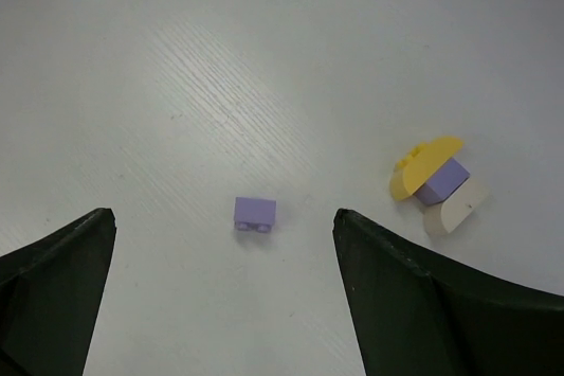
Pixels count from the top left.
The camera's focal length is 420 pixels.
To grasp the lilac brick at (448,179), what opening width is needed, in centimeters? 1.9
What's the as-the-crow-flies distance from the lilac brick at (448,179) to the purple four-stud lego at (254,213), in centimeters? 15.2
What is the depth value of the lilac brick at (448,179), in centimeters? 31.9
